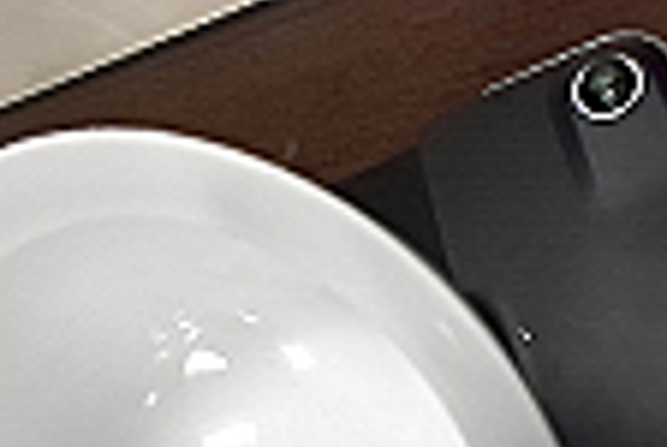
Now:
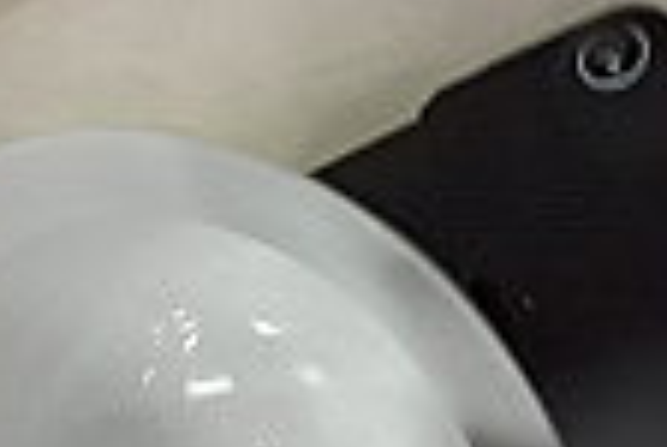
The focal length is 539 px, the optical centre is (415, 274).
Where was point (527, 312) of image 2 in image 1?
[526, 342]
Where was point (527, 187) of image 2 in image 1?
[523, 217]
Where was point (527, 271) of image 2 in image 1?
[523, 300]
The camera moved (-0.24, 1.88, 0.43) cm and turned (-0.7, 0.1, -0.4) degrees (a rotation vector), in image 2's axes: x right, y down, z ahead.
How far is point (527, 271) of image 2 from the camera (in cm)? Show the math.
In image 1: (523, 300)
Lens distortion: small
With the camera's turn undone = (523, 300) rotated by (0.7, -0.1, 0.4) degrees = (522, 294)
Disparity in y = 294 − 271 = 23 px
Pixels from centre = 294 − 274 = 20 px
Depth = (focal length × move down − pixels from centre × move ahead) ÷ disparity = (539 × 1.88 − 20 × 0.43) ÷ 23 = (1013.32 − 8.6) ÷ 23 = 1004.72 ÷ 23 = 43.7 cm
